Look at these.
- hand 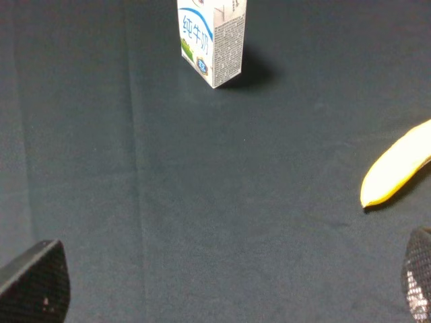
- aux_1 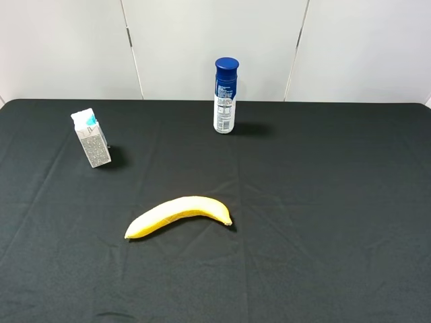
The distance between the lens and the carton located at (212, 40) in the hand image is 38.1 centimetres.
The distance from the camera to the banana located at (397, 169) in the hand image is 36.0 centimetres.
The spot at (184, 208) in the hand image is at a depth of 36.0 centimetres.
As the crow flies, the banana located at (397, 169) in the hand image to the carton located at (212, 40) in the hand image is 20.2 centimetres.
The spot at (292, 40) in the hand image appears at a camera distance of 47.8 centimetres.
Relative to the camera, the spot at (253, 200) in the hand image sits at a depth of 36.6 centimetres.
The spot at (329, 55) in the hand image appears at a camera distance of 46.6 centimetres.
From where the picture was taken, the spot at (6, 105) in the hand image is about 41.5 centimetres away.
